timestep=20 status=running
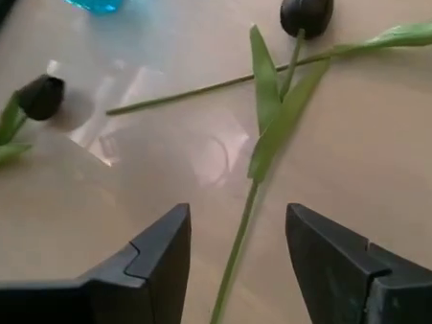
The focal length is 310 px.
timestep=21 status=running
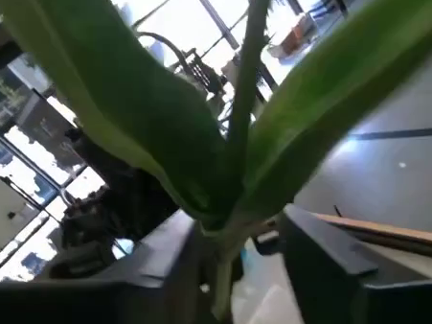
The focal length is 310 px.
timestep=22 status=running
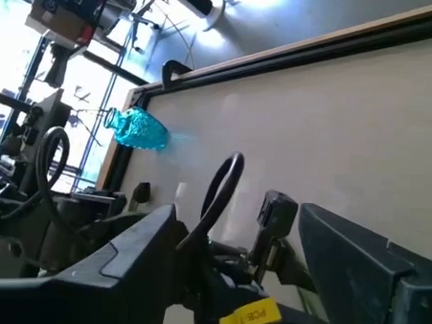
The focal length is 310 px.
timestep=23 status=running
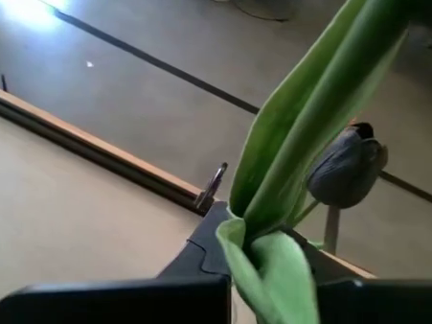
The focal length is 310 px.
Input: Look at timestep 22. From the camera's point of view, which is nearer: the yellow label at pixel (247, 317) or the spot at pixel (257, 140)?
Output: The yellow label at pixel (247, 317)
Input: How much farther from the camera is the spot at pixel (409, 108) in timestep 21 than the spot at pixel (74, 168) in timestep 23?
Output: 171.2 cm
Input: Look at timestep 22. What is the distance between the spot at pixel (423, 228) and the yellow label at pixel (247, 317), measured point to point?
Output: 18.2 cm
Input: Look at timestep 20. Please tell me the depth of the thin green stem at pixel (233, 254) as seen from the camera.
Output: 21.2 cm
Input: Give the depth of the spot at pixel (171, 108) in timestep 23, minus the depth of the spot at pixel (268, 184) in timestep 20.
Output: 158.4 cm
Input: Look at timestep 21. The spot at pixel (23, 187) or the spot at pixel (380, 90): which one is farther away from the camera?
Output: The spot at pixel (23, 187)
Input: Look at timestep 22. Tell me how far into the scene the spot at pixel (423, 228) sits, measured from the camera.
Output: 27.5 cm
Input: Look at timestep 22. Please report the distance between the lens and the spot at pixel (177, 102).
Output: 70.6 cm
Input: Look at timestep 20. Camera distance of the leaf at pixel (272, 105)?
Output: 21.0 cm
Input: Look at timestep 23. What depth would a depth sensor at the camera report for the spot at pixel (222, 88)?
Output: 202.9 cm
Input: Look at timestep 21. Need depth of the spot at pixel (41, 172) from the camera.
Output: 313.3 cm
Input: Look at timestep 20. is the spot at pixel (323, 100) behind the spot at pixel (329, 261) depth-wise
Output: Yes
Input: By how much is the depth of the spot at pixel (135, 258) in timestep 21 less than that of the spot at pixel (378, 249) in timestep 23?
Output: 157.7 cm
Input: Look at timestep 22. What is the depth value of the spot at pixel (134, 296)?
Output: 6.3 cm
